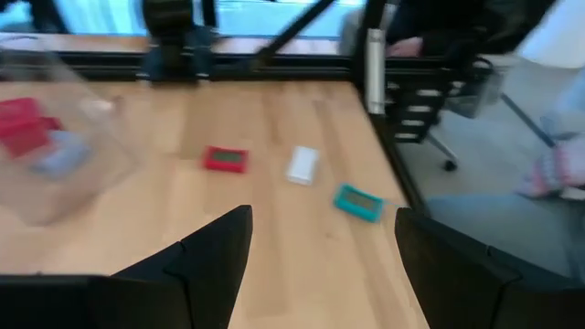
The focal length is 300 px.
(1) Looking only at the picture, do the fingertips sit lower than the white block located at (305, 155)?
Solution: Yes.
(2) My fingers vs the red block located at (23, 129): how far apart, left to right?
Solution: About 33.7 cm to the left, I think.
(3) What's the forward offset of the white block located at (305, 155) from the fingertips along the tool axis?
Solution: 33.5 cm ahead.
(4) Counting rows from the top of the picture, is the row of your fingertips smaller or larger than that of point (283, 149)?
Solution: The row number is larger for the fingertips.
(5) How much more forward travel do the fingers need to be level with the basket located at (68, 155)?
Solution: Approximately 28.7 cm.
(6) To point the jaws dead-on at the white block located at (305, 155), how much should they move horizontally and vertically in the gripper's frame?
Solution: It's 0.5 cm to the right and 8.2 cm down in the gripper's frame.
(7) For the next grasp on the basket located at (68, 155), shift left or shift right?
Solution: The basket located at (68, 155)? left.
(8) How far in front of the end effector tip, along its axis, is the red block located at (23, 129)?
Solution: Approx. 24.8 cm.
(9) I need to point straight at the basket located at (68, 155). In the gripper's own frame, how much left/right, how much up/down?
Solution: To center the basket located at (68, 155) on the tool axis, the gripper moves 32.4 cm to the left and 6.7 cm down.
